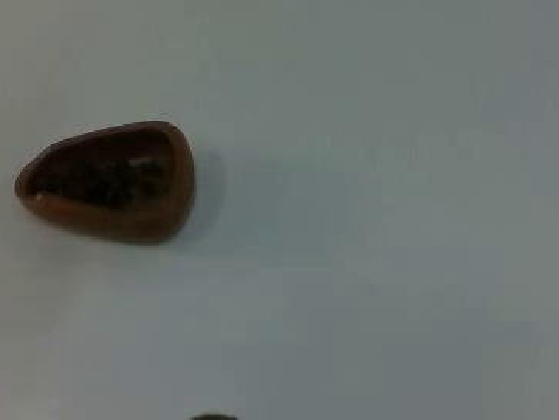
**Camera-to-surface at (363, 254) range?
A: 0.485 meters B: 0.234 meters**
A: 0.485 meters

**What's the depth to the surface at (242, 30)?
A: 0.611 meters B: 0.226 meters C: 0.137 meters D: 0.372 meters**
A: 0.611 meters

**What's the camera depth reading for the surface at (315, 197)?
A: 0.513 meters B: 0.350 meters**
A: 0.513 meters

**Estimate how far from the lens the surface at (555, 93) is.
A: 0.559 meters B: 0.147 meters C: 0.286 meters**
A: 0.559 meters

**Compute the norm of the vector from the surface at (462, 101) to the surface at (315, 197).
A: 0.215 meters B: 0.405 meters C: 0.115 meters D: 0.762 meters**
C: 0.115 meters

